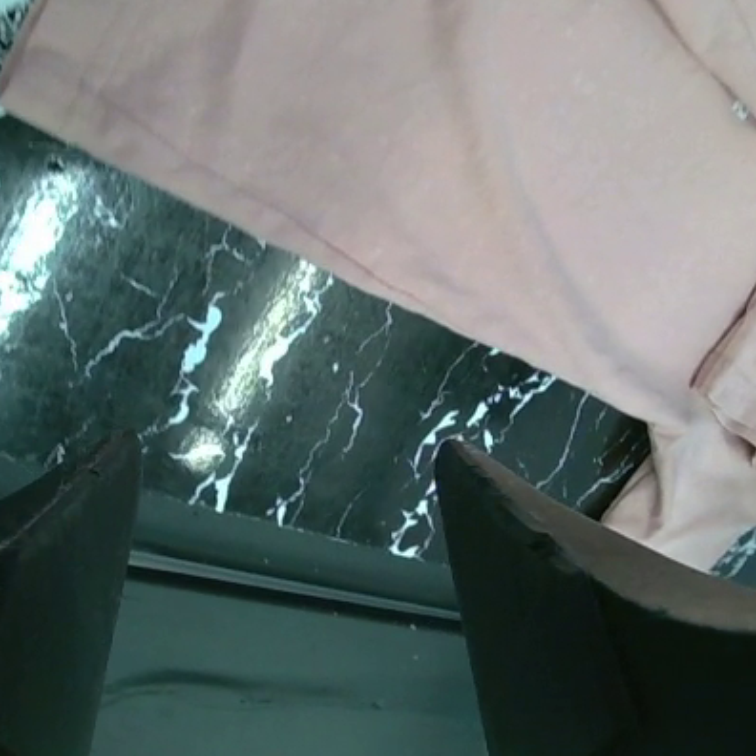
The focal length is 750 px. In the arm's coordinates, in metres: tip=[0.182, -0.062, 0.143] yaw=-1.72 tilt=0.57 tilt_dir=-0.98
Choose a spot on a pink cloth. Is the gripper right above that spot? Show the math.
Pink cloth: at (472, 98)
Spot straight below the gripper: (124, 239)
Offset right in the image ≈ 0.135 m
Offset up in the image ≈ 0.041 m
Image right, in the arm's axes = (cos(yaw), sin(yaw)) = (cos(-1.72), sin(-1.72)) = (-0.149, -0.989)
Image up, in the arm's axes = (-sin(yaw), cos(yaw)) = (0.989, -0.149)
Move = offset right × image right + offset up × image up = 0.135 × (-0.149, -0.989) + 0.041 × (0.989, -0.149) = (0.020, -0.140) m
New position = tip + move = (0.182, -0.062) + (0.020, -0.140) = (0.202, -0.202) m
Distance to move = √(0.020² + (-0.140)²) = 0.141 m
Lined up (within 0.02 m)? 0.141 ≥ 0.02, so no
